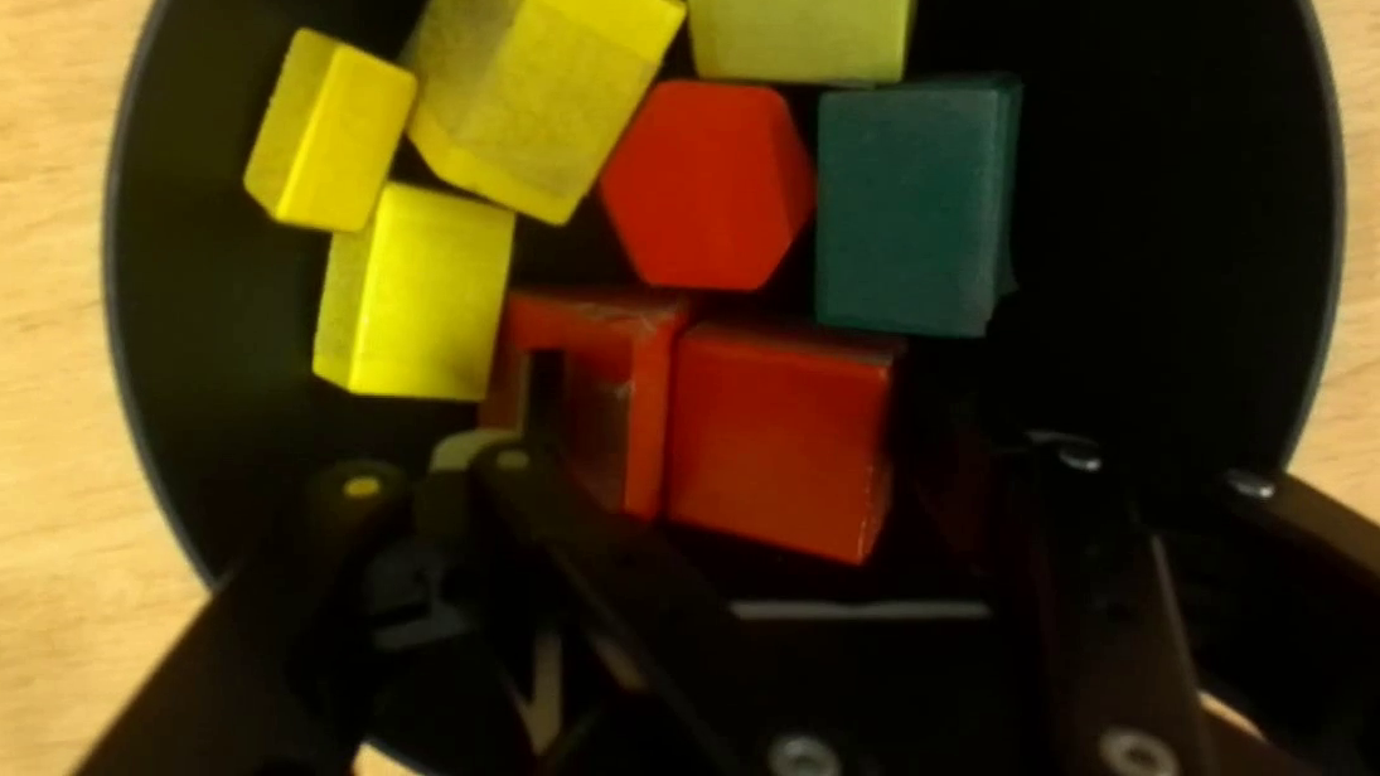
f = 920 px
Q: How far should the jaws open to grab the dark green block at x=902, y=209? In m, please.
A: 0.031 m.
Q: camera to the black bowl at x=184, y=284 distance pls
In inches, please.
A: 5.4 in.
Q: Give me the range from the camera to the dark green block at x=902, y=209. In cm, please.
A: 15.7 cm.
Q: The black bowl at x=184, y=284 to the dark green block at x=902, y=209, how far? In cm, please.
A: 11.6 cm.
